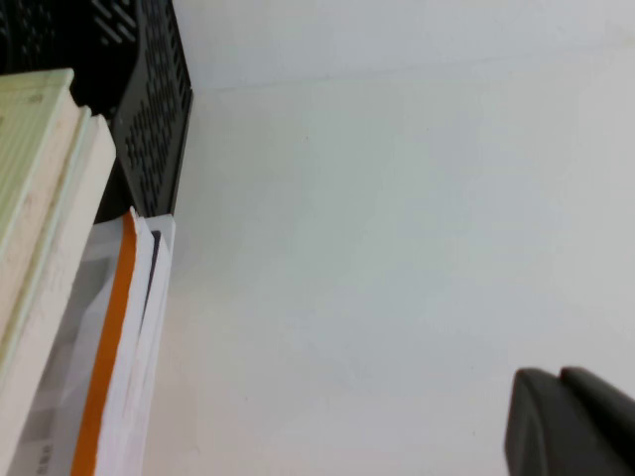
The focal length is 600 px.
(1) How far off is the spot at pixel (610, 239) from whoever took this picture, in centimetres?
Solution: Around 40.6 cm
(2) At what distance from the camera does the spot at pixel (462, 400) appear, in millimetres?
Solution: Around 333 mm
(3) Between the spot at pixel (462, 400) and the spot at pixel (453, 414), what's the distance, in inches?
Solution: Around 0.4 in
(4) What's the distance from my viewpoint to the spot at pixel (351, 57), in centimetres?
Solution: Around 59.0 cm
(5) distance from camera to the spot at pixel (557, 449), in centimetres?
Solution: Around 8.5 cm
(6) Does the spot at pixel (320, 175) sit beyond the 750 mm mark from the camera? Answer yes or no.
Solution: No
